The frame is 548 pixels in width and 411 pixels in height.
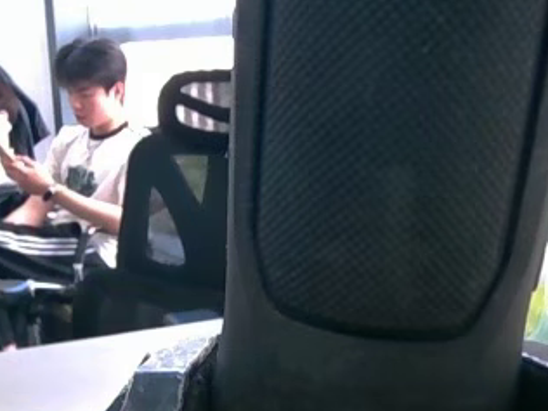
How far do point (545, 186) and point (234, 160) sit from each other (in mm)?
29

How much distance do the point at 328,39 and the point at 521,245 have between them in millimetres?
26

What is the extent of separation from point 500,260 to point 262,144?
0.03 metres

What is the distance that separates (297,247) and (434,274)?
0.01m

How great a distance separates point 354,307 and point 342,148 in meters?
0.01

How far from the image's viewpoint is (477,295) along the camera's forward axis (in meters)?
0.06

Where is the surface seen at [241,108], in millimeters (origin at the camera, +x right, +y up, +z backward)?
(-3, 9, -65)

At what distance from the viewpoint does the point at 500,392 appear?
0.230 ft

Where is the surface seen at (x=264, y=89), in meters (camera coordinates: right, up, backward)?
(-0.001, 0.010, -0.064)

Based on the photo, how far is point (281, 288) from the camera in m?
0.07

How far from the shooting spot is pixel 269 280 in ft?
0.22

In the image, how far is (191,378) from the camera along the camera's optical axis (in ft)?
0.26

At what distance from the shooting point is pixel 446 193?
0.06 metres

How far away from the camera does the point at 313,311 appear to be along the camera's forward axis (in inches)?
2.55

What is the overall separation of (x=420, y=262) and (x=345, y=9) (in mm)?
23

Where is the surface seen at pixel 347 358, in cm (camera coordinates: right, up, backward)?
(0.7, -1.5, -6.5)

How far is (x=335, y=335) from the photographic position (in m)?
0.07

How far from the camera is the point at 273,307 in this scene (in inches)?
2.62
